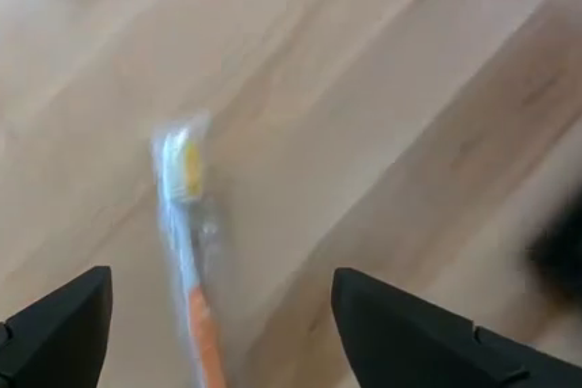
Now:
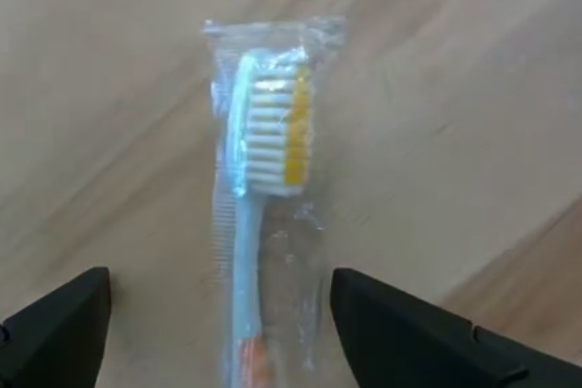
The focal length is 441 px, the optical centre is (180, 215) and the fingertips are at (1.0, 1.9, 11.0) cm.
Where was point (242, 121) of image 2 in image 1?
[166, 173]
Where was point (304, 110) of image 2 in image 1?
[194, 153]
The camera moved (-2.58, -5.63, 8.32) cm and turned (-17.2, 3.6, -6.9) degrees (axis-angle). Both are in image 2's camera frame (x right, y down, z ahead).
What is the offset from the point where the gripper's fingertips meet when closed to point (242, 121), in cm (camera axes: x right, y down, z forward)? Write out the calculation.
In image 1: (166, 173)
Lens distortion: small
Without the rotation = (166, 173) rotated by (17.2, -3.6, 6.9) degrees = (150, 28)
Disparity in y = 28 − 121 = -93 px
Pixels from centre = 28 − 215 = -187 px
Depth = (focal length × move down − pixels from centre × move ahead) ÷ disparity = (441 × (-5.63) − (-187) × 8.32) ÷ (-93) = (-2482.83 − (-1555.84)) ÷ (-93) = -926.99 ÷ (-93) = 10.0 cm
Right of the camera = (x − centre x) × depth ÷ focal length = (242 − 180) × 10.0 ÷ 441 = 1.4 cm
Down from the camera = (y − centre y) × depth ÷ focal length = (121 − 215) × 10.0 ÷ 441 = -2.1 cm
Offset = (right, down, depth) − fingertips = (1.4, -2.1, 10.0) − (1.0, 1.9, 11.0) = (0.4, -4.0, -1.0) cm
Between the fingers? no
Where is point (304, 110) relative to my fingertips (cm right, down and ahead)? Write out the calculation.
In image 1: (194, 153)
Lens distortion: small
Without the rotation = (194, 153) rotated by (17.2, -3.6, 6.9) degrees = (183, 9)
Disparity in x = 183 − 304 = -121 px
Pixels from centre = 183 − 180 = 3 px
Depth = (focal length × move right − pixels from centre × move ahead) ÷ disparity = (441 × (-2.58) − 3 × 8.32) ÷ (-121) = (-1137.78 − 24.96) ÷ (-121) = -1162.74 ÷ (-121) = 9.6 cm
Right of the camera = (x − centre x) × depth ÷ focal length = (304 − 180) × 9.6 ÷ 441 = 2.7 cm
Down from the camera = (y − centre y) × depth ÷ focal length = (110 − 215) × 9.6 ÷ 441 = -2.3 cm
Offset = (right, down, depth) − fingertips = (2.7, -2.3, 9.6) − (1.0, 1.9, 11.0) = (1.7, -4.2, -1.4) cm
Between the fingers? no
